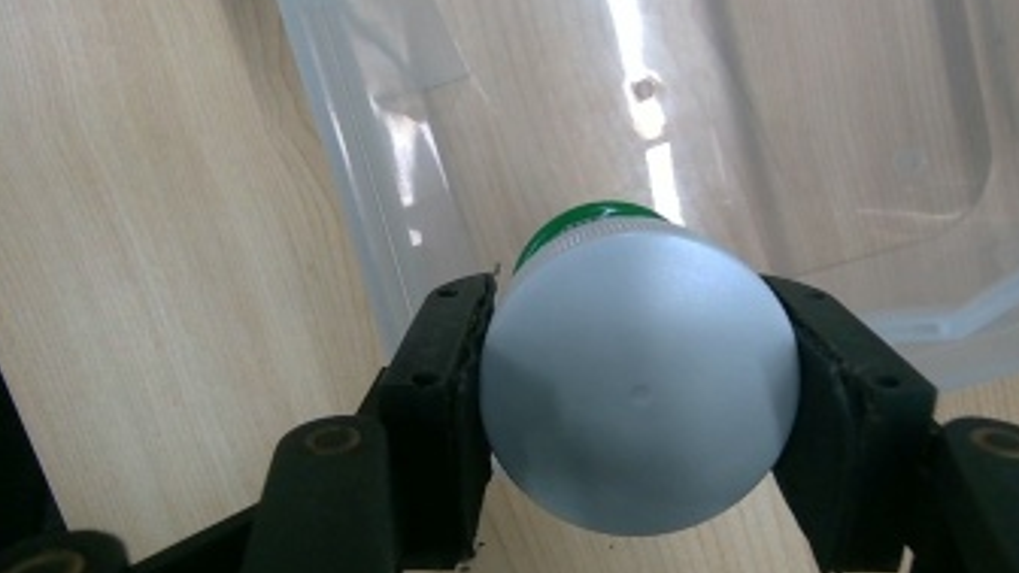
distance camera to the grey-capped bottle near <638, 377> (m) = 0.081
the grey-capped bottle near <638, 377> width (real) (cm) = 4.0
